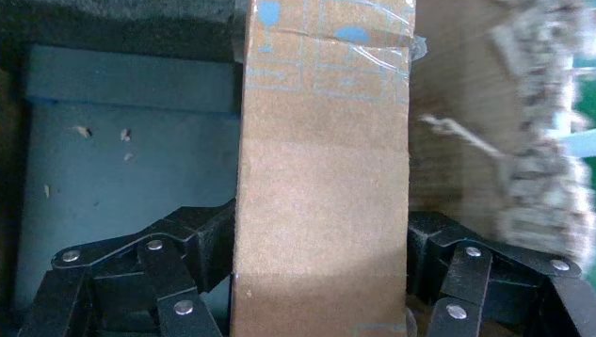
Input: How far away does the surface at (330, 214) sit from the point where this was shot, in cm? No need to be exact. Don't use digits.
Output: Twelve centimetres.
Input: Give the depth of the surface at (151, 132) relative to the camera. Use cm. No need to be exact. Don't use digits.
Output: Thirty-two centimetres.
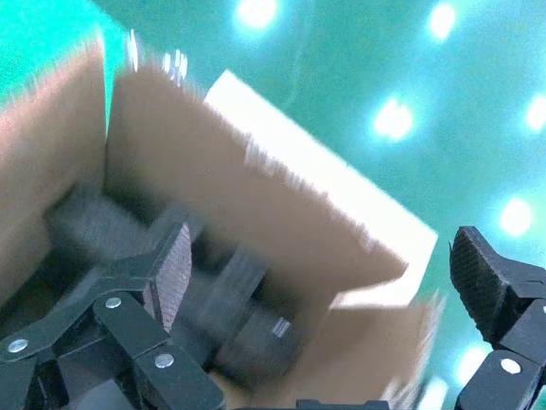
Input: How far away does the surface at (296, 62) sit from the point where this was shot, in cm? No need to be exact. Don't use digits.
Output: Fifty-three centimetres.
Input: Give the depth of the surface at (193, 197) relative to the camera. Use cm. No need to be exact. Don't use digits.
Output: Thirty-three centimetres.
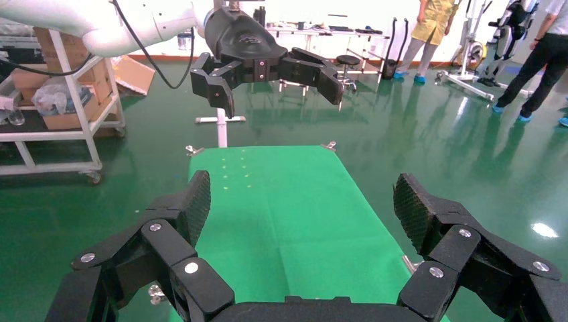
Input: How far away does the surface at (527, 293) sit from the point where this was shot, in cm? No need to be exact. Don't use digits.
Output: Eight centimetres.
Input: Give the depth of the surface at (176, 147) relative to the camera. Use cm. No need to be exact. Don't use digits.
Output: Two hundred forty-eight centimetres.
